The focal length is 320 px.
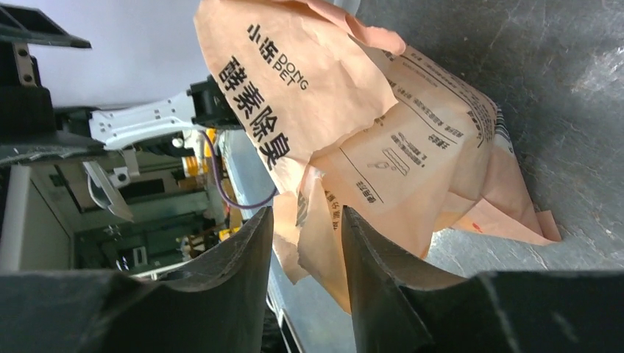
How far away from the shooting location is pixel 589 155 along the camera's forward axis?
18.5 centimetres

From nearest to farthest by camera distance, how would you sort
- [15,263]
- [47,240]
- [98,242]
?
1. [15,263]
2. [47,240]
3. [98,242]

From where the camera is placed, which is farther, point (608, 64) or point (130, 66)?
point (130, 66)

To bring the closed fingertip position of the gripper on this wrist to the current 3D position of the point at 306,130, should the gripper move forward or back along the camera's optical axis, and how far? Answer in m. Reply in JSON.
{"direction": "forward", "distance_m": 0.061}

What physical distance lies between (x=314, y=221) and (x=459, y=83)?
0.137m

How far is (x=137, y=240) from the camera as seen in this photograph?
483.9 centimetres

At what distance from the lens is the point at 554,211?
0.207 m

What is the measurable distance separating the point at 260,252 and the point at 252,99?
6.20 inches

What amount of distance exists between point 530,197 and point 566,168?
31mm

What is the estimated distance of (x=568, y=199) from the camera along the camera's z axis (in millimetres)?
198

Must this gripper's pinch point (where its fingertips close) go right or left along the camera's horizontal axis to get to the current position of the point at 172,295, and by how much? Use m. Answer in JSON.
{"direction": "left", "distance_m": 0.017}

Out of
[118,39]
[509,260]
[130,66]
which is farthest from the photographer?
[130,66]

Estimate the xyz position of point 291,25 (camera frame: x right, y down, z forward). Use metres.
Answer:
(-0.013, -0.104, 0.216)

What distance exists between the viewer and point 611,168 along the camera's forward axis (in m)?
0.178

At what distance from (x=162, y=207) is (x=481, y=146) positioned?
17.693 ft

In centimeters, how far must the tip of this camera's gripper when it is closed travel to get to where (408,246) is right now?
6.3

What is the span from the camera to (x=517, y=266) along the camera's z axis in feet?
0.773

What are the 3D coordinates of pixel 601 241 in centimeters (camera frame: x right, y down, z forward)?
(17.3, 3.8, 18.7)

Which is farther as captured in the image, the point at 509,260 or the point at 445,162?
the point at 509,260

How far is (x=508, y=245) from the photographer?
240 mm

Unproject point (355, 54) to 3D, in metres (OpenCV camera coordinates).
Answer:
(0.027, -0.076, 0.196)

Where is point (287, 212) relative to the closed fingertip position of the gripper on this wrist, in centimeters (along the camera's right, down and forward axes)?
(-1.1, 0.2, 2.4)

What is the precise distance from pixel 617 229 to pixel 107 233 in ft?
18.492

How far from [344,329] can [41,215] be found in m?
5.237

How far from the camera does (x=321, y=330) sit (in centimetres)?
59.7

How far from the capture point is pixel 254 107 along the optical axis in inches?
9.33
